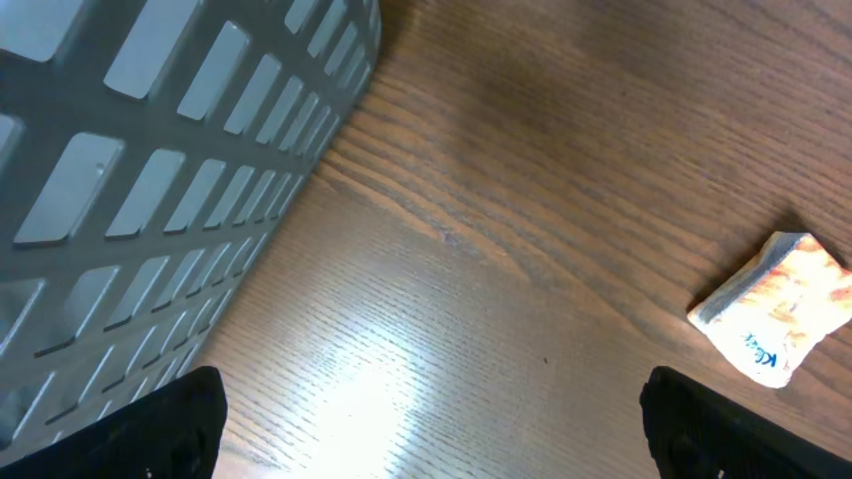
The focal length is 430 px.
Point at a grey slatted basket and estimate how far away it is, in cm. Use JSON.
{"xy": [179, 99], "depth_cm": 11.5}
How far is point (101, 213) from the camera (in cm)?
11.3
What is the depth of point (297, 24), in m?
0.151
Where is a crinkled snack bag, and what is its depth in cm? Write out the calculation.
Pixel: (764, 318)
Edges: (727, 358), (830, 256)
Span in pixels = sqrt((830 - 727)^2 + (358 - 256)^2) = 145 px
True span ≈ 7.6 cm
Distance from the camera = focal length * true span / span in pixels = 430 * 7.6 / 145 = 22.5 cm
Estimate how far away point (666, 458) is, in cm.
8.3
